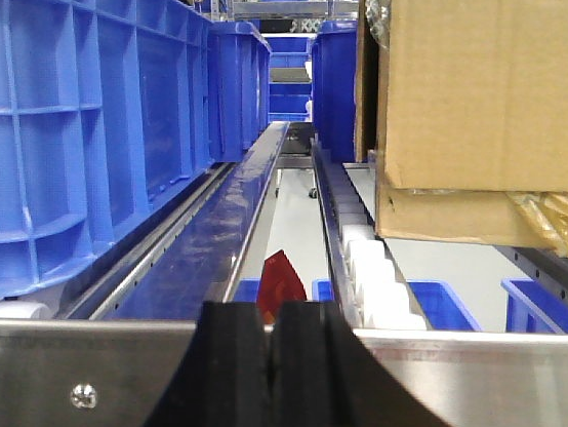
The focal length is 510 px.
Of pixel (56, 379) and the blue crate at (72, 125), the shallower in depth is pixel (56, 379).
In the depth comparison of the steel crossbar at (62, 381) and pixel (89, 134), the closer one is the steel crossbar at (62, 381).
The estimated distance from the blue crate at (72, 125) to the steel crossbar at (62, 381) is 13 centimetres.
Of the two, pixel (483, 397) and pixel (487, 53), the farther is pixel (487, 53).
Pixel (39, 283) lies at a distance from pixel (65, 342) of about 6 centimetres.
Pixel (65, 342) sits 18 centimetres from the camera.
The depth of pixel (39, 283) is 23 centimetres.
